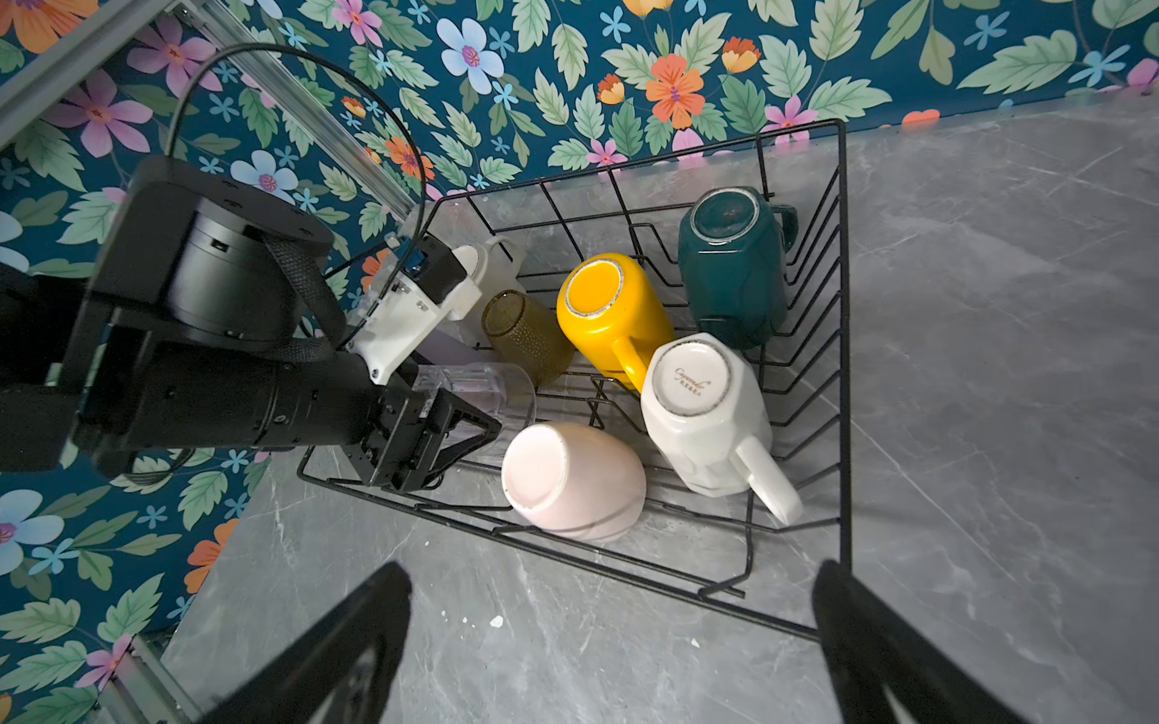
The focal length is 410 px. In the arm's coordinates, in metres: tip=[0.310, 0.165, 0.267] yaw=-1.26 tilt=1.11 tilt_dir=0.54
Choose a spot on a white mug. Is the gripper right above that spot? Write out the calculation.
White mug: at (573, 473)
Going straight down, the gripper lands at: (750, 626)
Offset right in the picture ≈ -0.077 m
Offset up in the picture ≈ 0.073 m
Picture right, in the arm's axes = (cos(yaw), sin(yaw)) = (cos(-1.26), sin(-1.26)) = (0.306, -0.952)
Picture up, in the arm's axes = (-sin(yaw), cos(yaw)) = (0.952, 0.306)
Move = offset right · picture right + offset up · picture up = -0.077 · (0.306, -0.952) + 0.073 · (0.952, 0.306) = (0.046, 0.096) m
New position = tip + move = (0.310, 0.165) + (0.046, 0.096) = (0.356, 0.261) m
Length of the move = √(0.046² + 0.096²) = 0.106 m
Lined up (within 0.02 m)? 0.106 ≥ 0.02, so no
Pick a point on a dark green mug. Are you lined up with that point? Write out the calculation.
Dark green mug: at (734, 239)
Going straight down, the gripper lands at: (750, 626)
Offset right in the picture ≈ 0.047 m (measured parallel to the ground, though from here the point appears left of the landing spot)
Offset up in the picture ≈ 0.196 m
Picture right, in the arm's axes = (cos(yaw), sin(yaw)) = (cos(-1.26), sin(-1.26)) = (0.306, -0.952)
Picture up, in the arm's axes = (-sin(yaw), cos(yaw)) = (0.952, 0.306)
Move = offset right · picture right + offset up · picture up = 0.047 · (0.306, -0.952) + 0.196 · (0.952, 0.306) = (0.201, 0.015) m
New position = tip + move = (0.310, 0.165) + (0.201, 0.015) = (0.511, 0.180) m
Length of the move = √(0.201² + 0.015²) = 0.202 m
Lined up (within 0.02 m)? 0.202 ≥ 0.02, so no
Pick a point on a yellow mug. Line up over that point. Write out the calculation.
Yellow mug: at (609, 310)
Going straight down, the gripper lands at: (750, 626)
Offset right in the picture ≈ -0.048 m
Offset up in the picture ≈ 0.182 m
Picture right, in the arm's axes = (cos(yaw), sin(yaw)) = (cos(-1.26), sin(-1.26)) = (0.306, -0.952)
Picture up, in the arm's axes = (-sin(yaw), cos(yaw)) = (0.952, 0.306)
Move = offset right · picture right + offset up · picture up = -0.048 · (0.306, -0.952) + 0.182 · (0.952, 0.306) = (0.159, 0.101) m
New position = tip + move = (0.310, 0.165) + (0.159, 0.101) = (0.469, 0.266) m
Length of the move = √(0.159² + 0.101²) = 0.188 m
Lined up before moving (within 0.02 m)? 0.188 ≥ 0.02, so no
